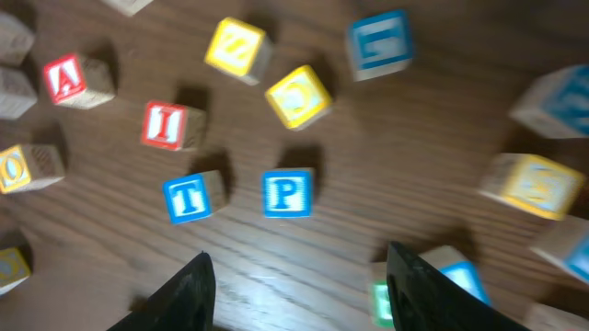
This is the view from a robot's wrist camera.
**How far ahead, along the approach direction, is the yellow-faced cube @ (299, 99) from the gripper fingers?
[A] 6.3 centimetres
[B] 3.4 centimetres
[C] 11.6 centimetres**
C

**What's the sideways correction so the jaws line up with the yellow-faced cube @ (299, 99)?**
right: 0.4 centimetres

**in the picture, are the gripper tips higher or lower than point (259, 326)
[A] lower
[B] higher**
B

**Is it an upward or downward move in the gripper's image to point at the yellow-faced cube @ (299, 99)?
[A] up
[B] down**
A

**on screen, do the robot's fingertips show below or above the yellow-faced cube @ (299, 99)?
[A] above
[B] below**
B

